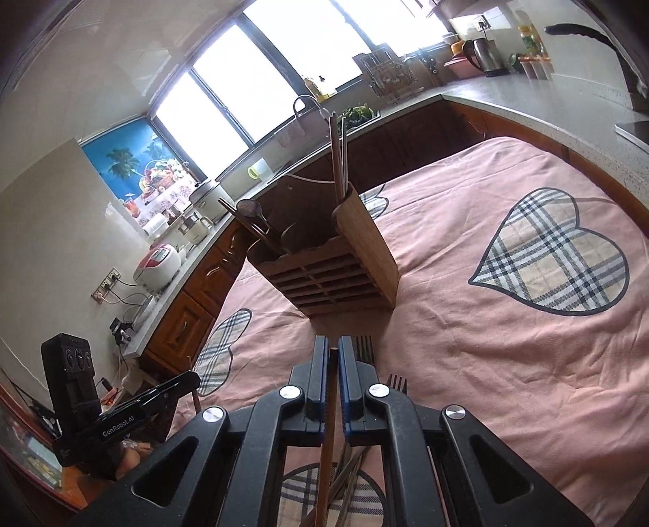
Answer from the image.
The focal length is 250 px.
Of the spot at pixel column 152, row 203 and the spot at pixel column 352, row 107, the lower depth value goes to the spot at pixel column 352, row 107.
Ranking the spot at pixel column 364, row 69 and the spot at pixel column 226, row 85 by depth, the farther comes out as the spot at pixel column 226, row 85.
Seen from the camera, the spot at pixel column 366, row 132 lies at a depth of 1.11 meters.
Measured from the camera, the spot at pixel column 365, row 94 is 1.35 meters away.
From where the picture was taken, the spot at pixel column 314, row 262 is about 0.27 meters away.
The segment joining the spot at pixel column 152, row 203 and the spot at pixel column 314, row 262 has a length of 2.11 meters.
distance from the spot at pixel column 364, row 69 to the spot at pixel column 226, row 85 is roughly 1.25 meters
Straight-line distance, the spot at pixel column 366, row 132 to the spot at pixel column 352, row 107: 0.55 meters.
